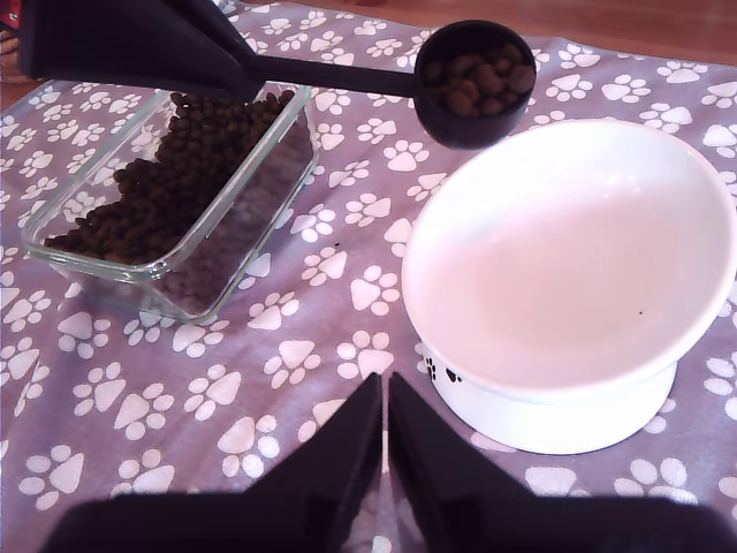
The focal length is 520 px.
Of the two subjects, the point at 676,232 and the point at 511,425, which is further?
the point at 511,425

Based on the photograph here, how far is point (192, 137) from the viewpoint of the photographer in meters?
0.38

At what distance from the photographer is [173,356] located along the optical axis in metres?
0.30

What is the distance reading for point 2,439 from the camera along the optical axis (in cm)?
28.8

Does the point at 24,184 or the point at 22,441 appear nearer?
the point at 22,441

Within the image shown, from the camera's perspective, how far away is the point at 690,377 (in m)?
0.24

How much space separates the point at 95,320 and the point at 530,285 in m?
0.27

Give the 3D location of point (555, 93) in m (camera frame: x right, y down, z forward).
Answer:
(0.135, -0.139, 0.394)

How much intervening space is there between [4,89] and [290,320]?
544mm

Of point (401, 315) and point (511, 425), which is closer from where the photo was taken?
point (511, 425)

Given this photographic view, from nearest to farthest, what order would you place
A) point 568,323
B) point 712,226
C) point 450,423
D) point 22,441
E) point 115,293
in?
1. point 712,226
2. point 568,323
3. point 450,423
4. point 22,441
5. point 115,293

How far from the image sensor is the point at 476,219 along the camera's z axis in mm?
254

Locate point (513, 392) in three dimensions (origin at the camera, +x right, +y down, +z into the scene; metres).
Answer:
(0.049, 0.041, 0.189)

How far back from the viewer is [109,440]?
277mm

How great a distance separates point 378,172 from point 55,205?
20.7 centimetres

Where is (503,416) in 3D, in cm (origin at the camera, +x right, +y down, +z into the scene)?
(5.7, 6.2, 23.4)

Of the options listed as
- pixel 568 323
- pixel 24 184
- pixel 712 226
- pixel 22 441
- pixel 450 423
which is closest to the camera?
pixel 712 226

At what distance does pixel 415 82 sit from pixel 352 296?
14.2 centimetres

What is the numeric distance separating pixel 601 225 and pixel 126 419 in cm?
26.1

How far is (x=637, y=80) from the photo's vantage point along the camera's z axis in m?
0.39

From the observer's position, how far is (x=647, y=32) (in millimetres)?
427

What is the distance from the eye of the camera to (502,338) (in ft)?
0.72

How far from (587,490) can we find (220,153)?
31.3cm
